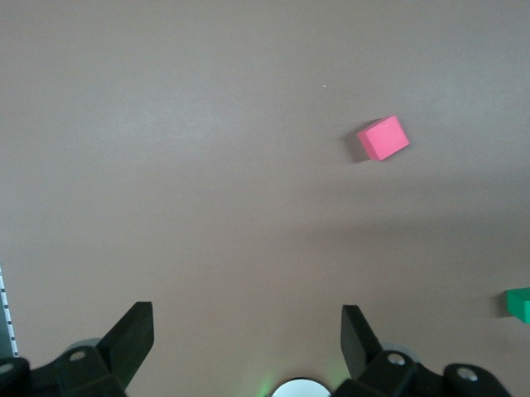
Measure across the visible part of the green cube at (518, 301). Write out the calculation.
Physical span ≈ 5.8 cm
Edge pixels: (518, 289), (518, 318)
Span in the image = 318 − 289 = 29 px
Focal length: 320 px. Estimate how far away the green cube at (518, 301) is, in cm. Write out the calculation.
Distance from the camera = focal length × physical span / span in the image = 320 × 5.8 / 29 = 64.0 cm
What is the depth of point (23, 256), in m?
0.693
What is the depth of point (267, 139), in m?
0.636
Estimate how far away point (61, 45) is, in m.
0.617
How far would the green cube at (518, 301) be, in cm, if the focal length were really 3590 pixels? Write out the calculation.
Distance from the camera = focal length × physical span / span in the image = 3590 × 5.8 / 29 = 718.0 cm
